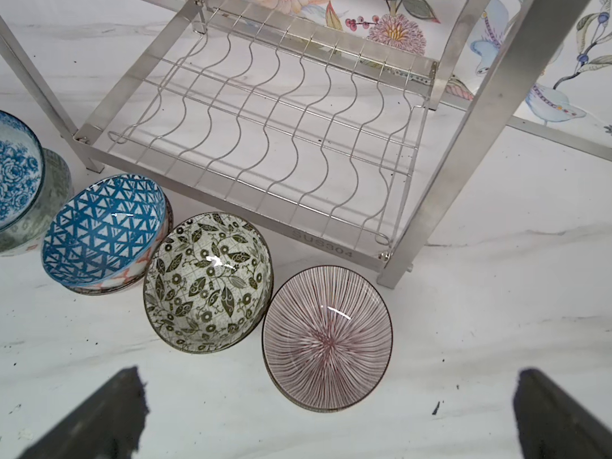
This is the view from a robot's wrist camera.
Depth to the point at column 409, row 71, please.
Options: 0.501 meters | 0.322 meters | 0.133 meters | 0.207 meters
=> 0.501 meters
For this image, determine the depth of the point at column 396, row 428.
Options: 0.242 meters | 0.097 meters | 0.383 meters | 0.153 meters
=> 0.383 meters
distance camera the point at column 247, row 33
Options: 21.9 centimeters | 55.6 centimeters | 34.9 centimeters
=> 55.6 centimeters
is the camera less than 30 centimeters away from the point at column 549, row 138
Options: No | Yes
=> No
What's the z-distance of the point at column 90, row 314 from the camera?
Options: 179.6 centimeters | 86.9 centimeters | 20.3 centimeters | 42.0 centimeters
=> 42.0 centimeters
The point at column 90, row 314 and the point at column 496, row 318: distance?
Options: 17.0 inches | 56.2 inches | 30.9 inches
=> 17.0 inches
